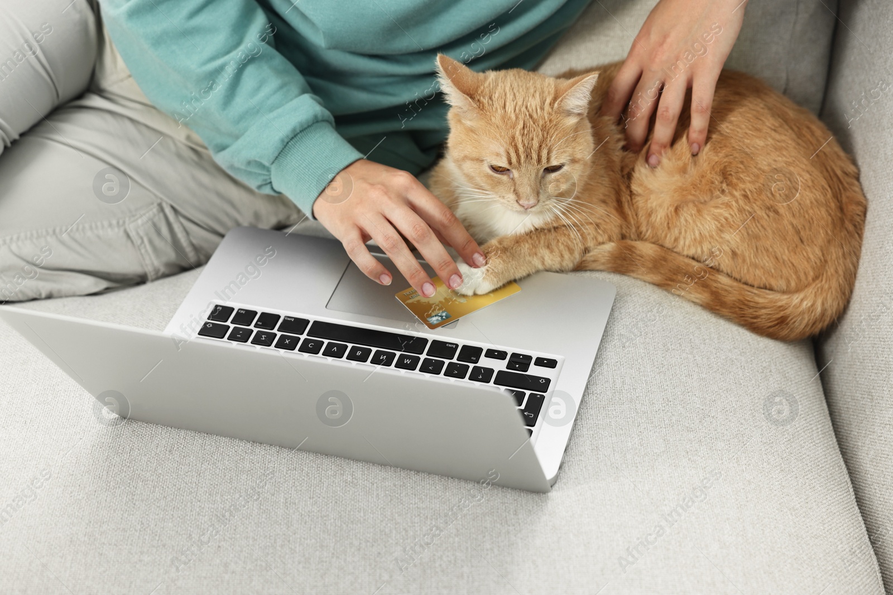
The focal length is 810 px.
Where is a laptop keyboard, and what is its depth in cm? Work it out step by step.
Location: (393, 352)
Edge pixels: (208, 318), (553, 382)
Apparent size = √((553 − 208)² + (382 − 318)²) = 351 px
Physical size ≈ 24.0 cm
Distance = focal length × physical size ÷ apparent size = 810 × 24.0 ÷ 351 = 55.4 cm
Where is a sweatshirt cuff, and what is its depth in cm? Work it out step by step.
Location: (311, 164)
Edge pixels: (283, 193), (339, 134)
Apparent size = √((339 − 283)² + (193 − 134)²) = 81 px
Physical size ≈ 6.2 cm
Distance = focal length × physical size ÷ apparent size = 810 × 6.2 ÷ 81 = 62.0 cm
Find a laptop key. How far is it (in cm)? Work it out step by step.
Location: (368, 337)
Edge pixels: (310, 327), (425, 346)
Apparent size = √((425 − 310)² + (346 − 327)²) = 117 px
Physical size ≈ 8.1 cm
Distance = focal length × physical size ÷ apparent size = 810 × 8.1 ÷ 117 = 56.1 cm
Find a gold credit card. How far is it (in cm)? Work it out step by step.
Location: (449, 303)
Edge pixels: (400, 303), (520, 290)
Apparent size = √((520 − 400)² + (303 − 290)²) = 121 px
Physical size ≈ 8.8 cm
Distance = focal length × physical size ÷ apparent size = 810 × 8.8 ÷ 121 = 58.9 cm
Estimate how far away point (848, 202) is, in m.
0.611
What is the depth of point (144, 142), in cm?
67.3
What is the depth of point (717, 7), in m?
0.610
